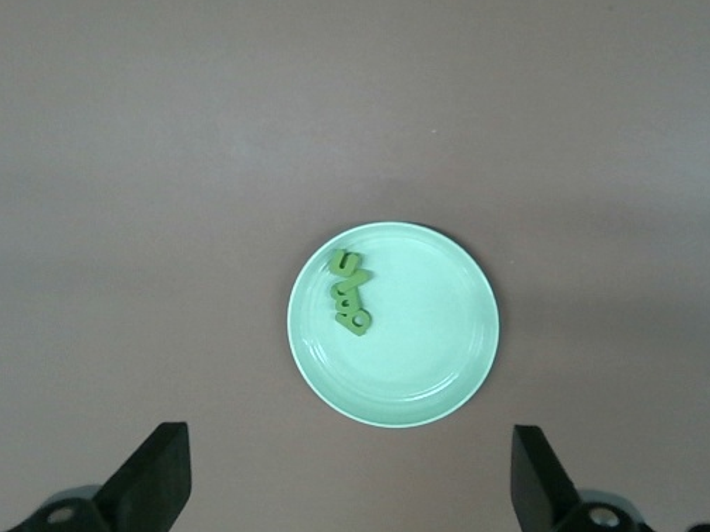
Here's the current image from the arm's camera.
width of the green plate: 7.9 in
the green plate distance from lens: 21.2 in
